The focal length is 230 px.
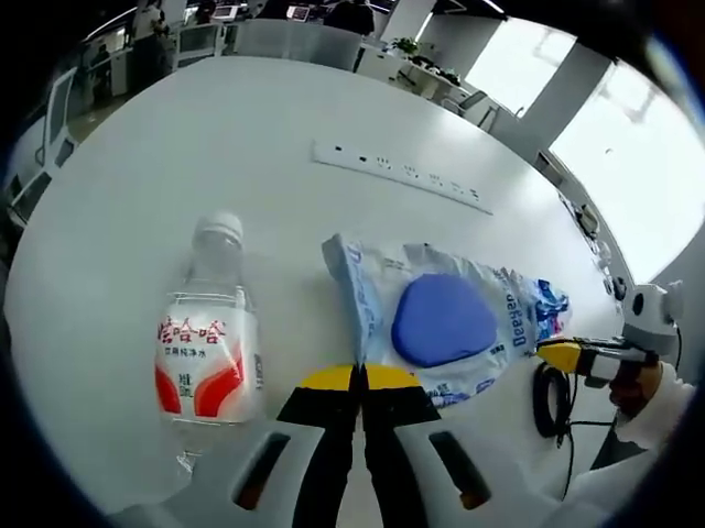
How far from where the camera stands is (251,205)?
180mm

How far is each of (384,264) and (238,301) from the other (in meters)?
0.114

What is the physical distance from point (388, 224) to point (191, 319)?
0.187 meters

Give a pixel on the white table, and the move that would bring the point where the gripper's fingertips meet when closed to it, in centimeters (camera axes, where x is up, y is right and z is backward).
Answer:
(198, 153), offset (16.9, -17.4, -6.6)

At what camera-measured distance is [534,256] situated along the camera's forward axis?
326 millimetres

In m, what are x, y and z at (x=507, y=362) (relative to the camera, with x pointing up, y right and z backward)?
(-0.099, 0.144, -0.178)

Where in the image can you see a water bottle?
[207,341]

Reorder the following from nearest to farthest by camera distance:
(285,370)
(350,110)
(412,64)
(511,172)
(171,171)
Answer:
(285,370), (171,171), (350,110), (511,172), (412,64)

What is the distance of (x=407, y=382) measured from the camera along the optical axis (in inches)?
3.61

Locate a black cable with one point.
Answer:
[546,402]

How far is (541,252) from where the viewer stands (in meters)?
0.351

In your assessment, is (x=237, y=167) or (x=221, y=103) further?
(x=221, y=103)

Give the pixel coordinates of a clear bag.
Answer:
[435, 326]

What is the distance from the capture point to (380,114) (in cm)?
39.2

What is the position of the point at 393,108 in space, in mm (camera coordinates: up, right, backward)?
(355, 79, -452)

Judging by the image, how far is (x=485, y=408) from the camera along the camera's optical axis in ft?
0.498

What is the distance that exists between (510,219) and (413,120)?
0.300 metres

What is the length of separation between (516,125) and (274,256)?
1460 millimetres

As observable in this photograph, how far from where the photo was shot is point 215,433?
0.087m

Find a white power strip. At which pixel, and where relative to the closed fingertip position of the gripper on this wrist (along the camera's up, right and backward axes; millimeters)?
[402,176], offset (160, 58, -158)

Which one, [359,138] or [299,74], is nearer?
[359,138]

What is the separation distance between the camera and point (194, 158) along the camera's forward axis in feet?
0.605
